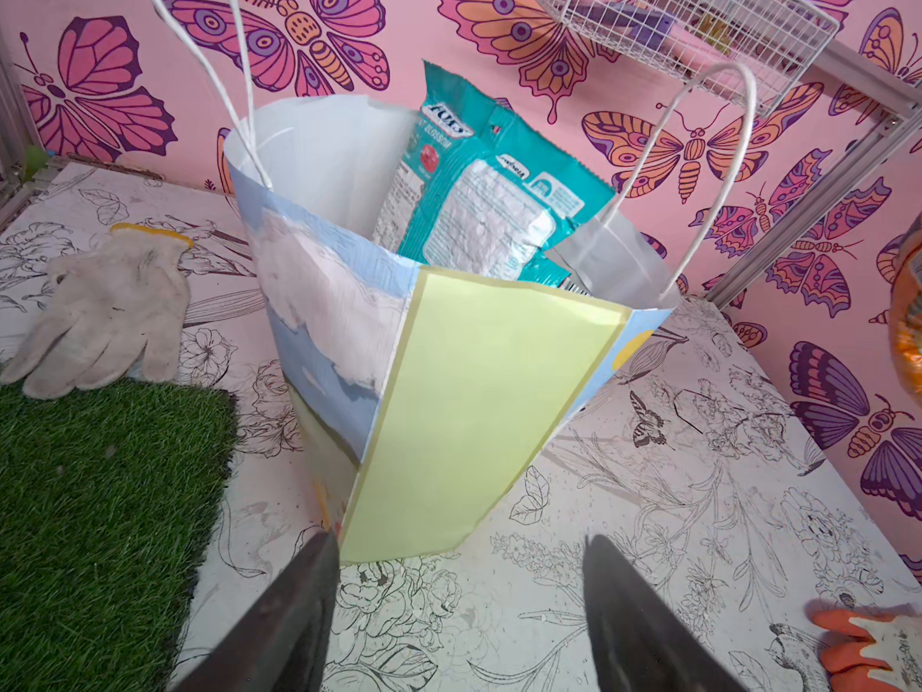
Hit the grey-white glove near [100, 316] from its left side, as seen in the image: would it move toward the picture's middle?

Yes

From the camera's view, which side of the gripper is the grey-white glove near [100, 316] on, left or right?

Left

